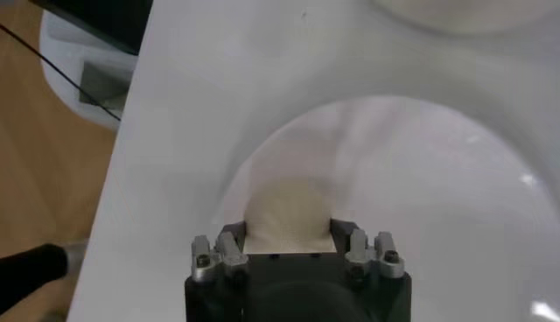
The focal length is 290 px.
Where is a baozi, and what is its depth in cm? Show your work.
Location: (289, 214)
Edges: (244, 215), (331, 215)
Span in the image = 331 - 244 = 87 px
Actual span ≈ 7.1 cm
Depth = focal length * actual span / span in the image = 290 * 7.1 / 87 = 23.7 cm
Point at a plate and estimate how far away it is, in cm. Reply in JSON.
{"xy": [455, 193], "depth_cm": 27.4}
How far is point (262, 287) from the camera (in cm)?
13.4
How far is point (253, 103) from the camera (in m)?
0.291
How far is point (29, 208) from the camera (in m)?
1.074
